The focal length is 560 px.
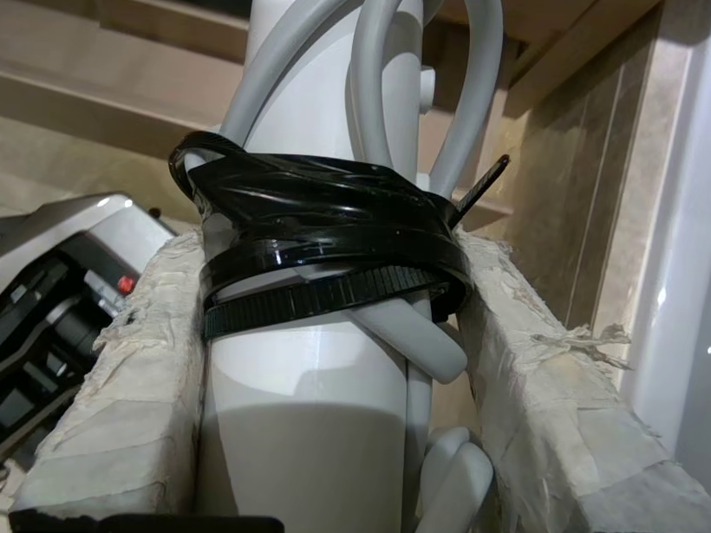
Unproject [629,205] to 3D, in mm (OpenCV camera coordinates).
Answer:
(328, -72, 714)

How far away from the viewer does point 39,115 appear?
912mm

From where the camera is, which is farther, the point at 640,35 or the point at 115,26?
the point at 115,26

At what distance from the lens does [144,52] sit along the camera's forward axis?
0.966 meters

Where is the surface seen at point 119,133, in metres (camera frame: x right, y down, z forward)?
(-0.407, -0.229, 0.911)

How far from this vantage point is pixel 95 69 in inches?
37.42

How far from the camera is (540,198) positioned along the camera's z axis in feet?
3.098

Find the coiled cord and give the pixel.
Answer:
(486,57)

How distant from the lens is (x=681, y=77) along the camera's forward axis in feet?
2.430

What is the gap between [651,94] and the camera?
736mm

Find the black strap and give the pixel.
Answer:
[329, 237]

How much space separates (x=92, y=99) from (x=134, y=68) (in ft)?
0.749

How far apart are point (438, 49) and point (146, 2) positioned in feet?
1.640

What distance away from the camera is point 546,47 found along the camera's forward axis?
88.0cm

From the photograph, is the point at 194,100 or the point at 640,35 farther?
the point at 194,100

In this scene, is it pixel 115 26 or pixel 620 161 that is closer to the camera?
pixel 620 161

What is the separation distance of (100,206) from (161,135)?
19.5cm

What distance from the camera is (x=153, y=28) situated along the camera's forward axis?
930 millimetres

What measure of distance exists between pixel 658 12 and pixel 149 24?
0.761m
